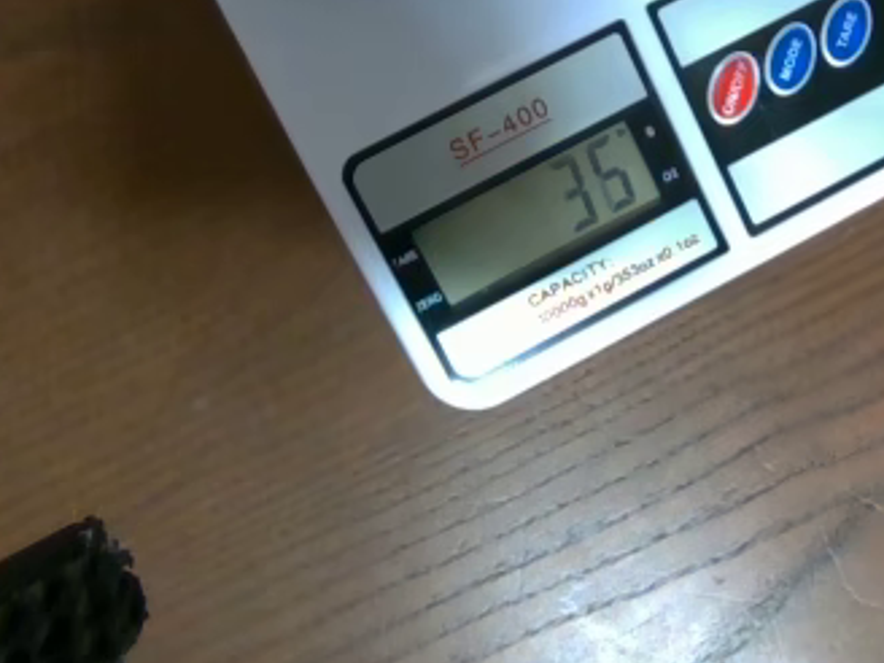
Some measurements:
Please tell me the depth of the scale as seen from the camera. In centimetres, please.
18.9
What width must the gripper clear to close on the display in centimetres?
1.8
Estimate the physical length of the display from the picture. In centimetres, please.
5.2
